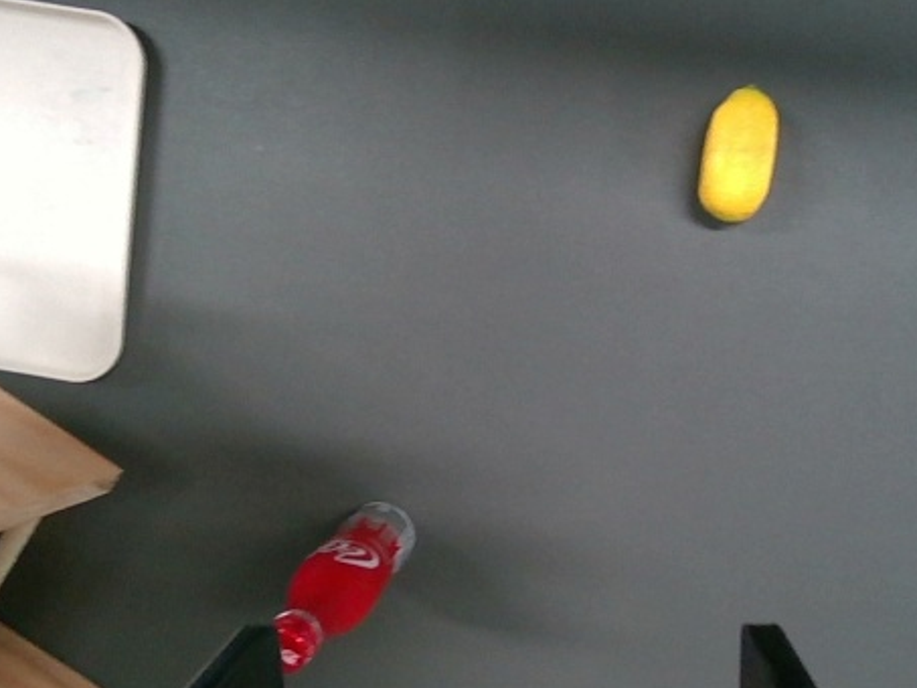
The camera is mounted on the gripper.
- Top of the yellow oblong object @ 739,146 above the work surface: 4.9 cm.
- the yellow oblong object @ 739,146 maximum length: 9.0 cm.
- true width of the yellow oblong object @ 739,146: 4.6 cm.
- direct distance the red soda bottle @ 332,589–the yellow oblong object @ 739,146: 37.7 cm.
